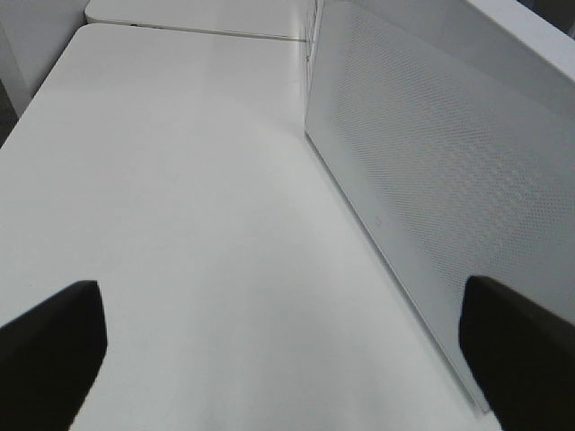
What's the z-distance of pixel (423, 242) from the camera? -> Depth: 14.3 inches.
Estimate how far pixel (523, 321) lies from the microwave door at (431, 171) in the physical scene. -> ~9.8 inches
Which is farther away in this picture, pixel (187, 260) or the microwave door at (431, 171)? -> That would be pixel (187, 260).
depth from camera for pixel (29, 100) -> Somewhere near 23.8 inches.
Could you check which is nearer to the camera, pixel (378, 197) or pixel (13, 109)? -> That's pixel (378, 197).
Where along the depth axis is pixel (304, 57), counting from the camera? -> The camera is 26.9 inches from pixel (304, 57).
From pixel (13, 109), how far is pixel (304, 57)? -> Just about 16.5 inches.
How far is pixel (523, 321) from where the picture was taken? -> That's 3.7 inches.
